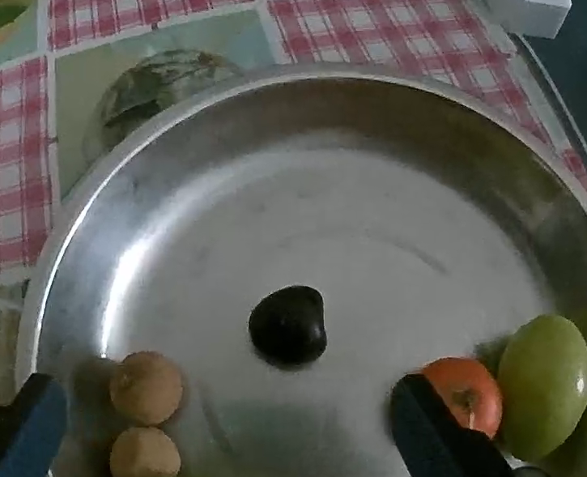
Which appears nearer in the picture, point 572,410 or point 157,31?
point 572,410

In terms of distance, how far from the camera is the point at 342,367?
0.18 metres

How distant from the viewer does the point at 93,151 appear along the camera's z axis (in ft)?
0.70

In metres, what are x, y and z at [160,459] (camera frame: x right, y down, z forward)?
(-0.042, 0.074, 0.149)

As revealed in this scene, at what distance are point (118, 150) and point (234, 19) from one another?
11.6 cm

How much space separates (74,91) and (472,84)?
0.20 m

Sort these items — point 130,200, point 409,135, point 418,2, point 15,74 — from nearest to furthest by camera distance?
point 130,200 → point 409,135 → point 15,74 → point 418,2

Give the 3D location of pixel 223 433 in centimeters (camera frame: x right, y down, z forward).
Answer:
(-2.5, 7.2, 17.2)

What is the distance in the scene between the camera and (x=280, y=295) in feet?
0.57

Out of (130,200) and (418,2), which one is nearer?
(130,200)

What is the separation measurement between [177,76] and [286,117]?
0.07 meters

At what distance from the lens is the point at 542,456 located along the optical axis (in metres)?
0.15

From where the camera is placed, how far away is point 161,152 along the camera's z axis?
0.18 m

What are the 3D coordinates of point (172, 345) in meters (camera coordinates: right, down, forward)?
(-0.046, 0.041, 0.182)

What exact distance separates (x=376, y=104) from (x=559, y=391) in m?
0.13

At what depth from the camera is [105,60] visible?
235 millimetres

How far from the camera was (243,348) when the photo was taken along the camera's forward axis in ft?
0.61

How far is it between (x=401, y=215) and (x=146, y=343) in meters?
0.12

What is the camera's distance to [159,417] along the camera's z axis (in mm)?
157

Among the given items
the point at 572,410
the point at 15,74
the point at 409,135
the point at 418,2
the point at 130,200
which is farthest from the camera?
the point at 418,2

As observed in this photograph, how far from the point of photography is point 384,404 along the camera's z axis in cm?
18.0

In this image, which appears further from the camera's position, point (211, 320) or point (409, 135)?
point (409, 135)

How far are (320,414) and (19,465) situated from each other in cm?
12.0
